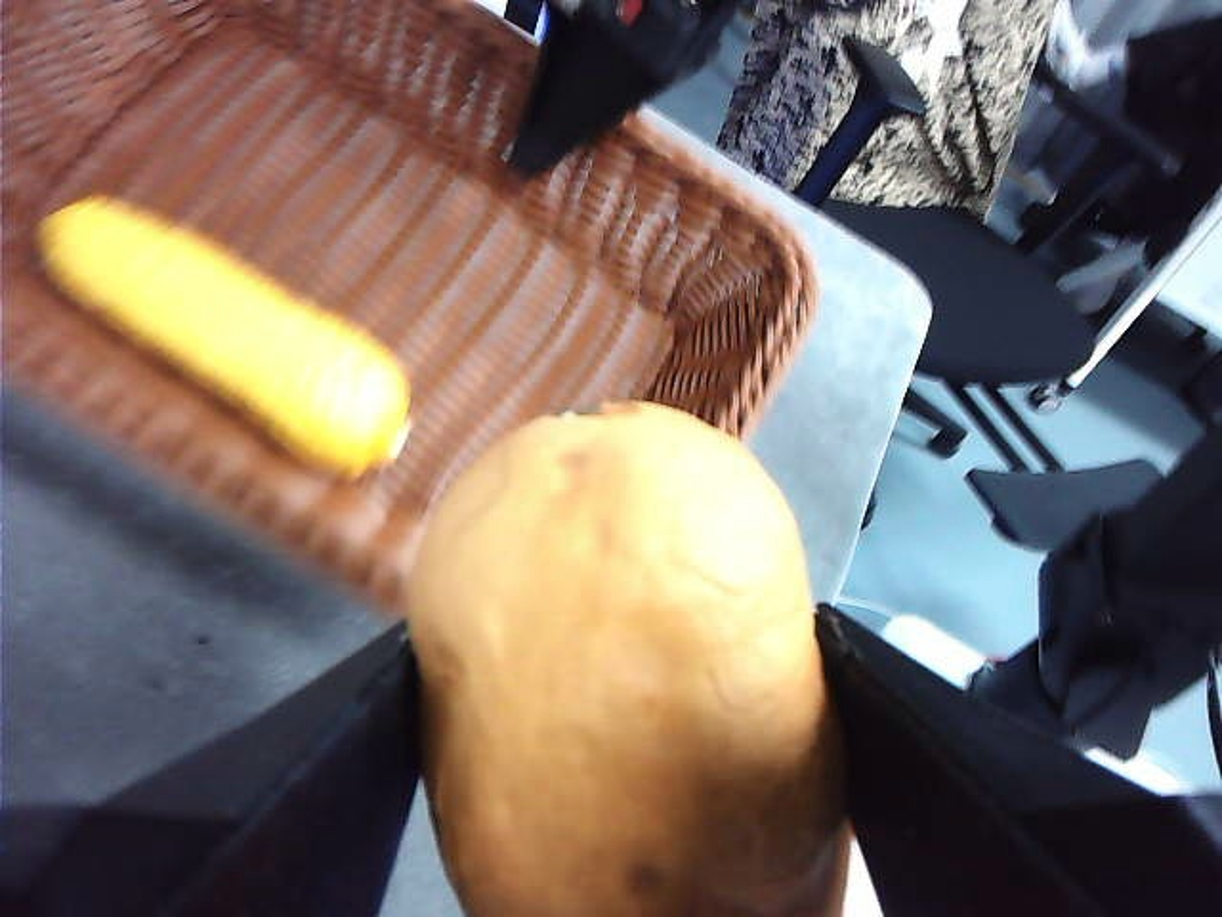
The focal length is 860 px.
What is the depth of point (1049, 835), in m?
0.072
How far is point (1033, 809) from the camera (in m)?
0.076
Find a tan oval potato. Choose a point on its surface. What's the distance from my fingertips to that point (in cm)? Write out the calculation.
Where the fingertips would meet: at (624, 634), depth ~ 13.3 cm
Tan oval potato: at (621, 669), depth ~ 9.4 cm
Forward = object depth - fingertip depth = 9.4 - 13.3 = -3.9 cm
Right of the fingertips ~ 0.0 cm
Down from the fingertips ~ -0.4 cm
Straight-line distance = sqrt(forward**2 + right**2 + down**2) = sqrt((-3.9)**2 + 0.0**2 + (-0.4)**2) = 3.9 cm
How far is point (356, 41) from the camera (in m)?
0.415
